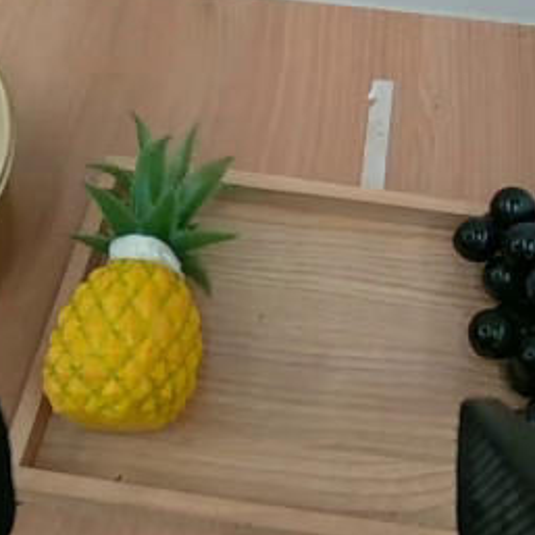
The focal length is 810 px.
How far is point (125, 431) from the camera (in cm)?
33.5
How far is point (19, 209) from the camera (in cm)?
40.5
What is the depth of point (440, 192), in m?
0.417
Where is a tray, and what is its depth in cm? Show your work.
Position in the image: (315, 434)
Endpoints: (247, 532), (301, 183)
Span in pixels = √((301 − 247)² + (532 − 183)²) = 353 px
Actual span ≈ 15.9 cm
Depth = focal length × actual span / span in pixels = 810 × 15.9 / 353 = 36.5 cm
